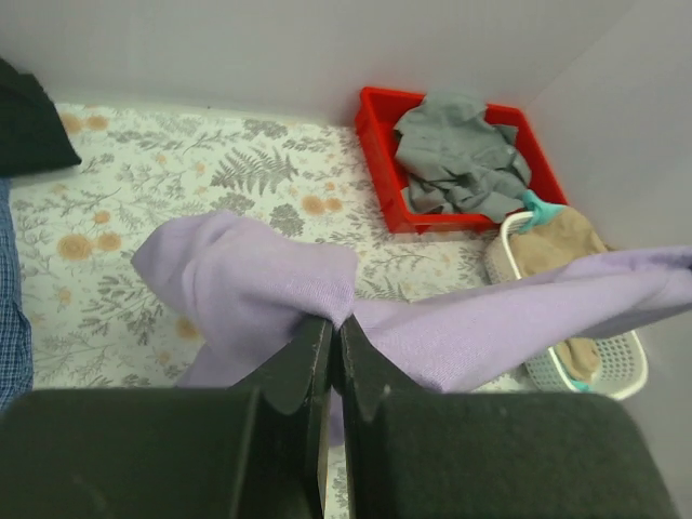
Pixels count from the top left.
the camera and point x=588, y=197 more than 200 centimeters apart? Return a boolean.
False
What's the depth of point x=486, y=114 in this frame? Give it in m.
0.933 meters
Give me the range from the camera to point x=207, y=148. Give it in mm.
691 millimeters
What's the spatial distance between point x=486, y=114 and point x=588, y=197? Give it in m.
0.279 meters
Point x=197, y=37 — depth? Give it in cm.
62.0 centimeters
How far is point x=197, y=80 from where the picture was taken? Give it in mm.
691 millimeters
